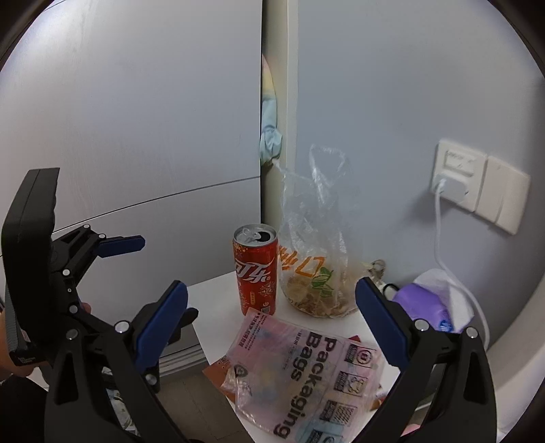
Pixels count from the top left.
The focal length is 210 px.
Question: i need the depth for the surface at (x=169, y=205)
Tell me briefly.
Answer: That's 16.9 in.

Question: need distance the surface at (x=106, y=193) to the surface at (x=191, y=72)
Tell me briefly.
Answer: 12.3 in

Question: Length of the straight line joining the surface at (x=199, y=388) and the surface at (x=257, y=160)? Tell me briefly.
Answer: Around 32.0 in.

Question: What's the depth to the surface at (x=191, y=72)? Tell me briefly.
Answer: I'd say 12.8 in.

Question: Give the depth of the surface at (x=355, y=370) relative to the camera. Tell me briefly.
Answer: It's 7.6 in away.

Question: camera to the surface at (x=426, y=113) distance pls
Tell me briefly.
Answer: I'd say 8.6 in.

